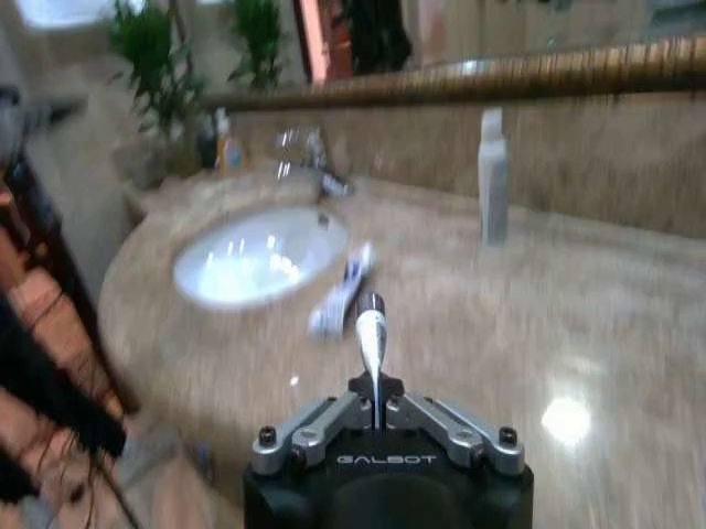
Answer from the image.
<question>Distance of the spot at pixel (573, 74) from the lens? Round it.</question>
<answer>0.46 m.</answer>
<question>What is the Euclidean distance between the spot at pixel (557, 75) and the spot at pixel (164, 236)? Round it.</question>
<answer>0.86 m.</answer>
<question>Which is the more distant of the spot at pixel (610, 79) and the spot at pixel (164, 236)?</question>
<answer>The spot at pixel (164, 236).</answer>
